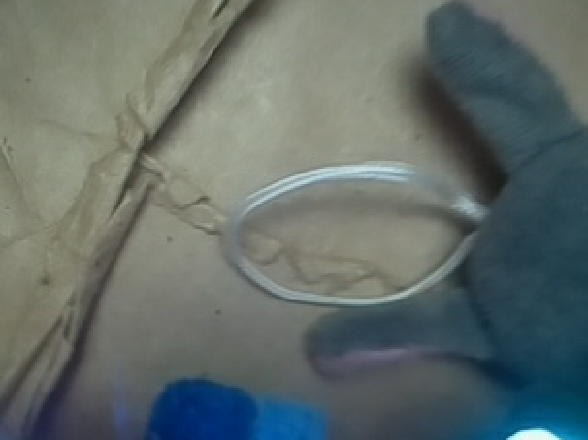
1. Find the distance between point (229, 202) and the camera. [centimeters] Number only.
10.3
2. Compute the depth of point (156, 283) in camera coordinates. [centimeters] Number only.
10.2
3. Depth to point (76, 293), please. [centimeters] Number only.
9.7
4. Find the distance between point (328, 367) and the camera. [centimeters] Number only.
10.2
5. If I'm looking through this camera, how far away is point (458, 33)? [centimeters] Number only.
8.9
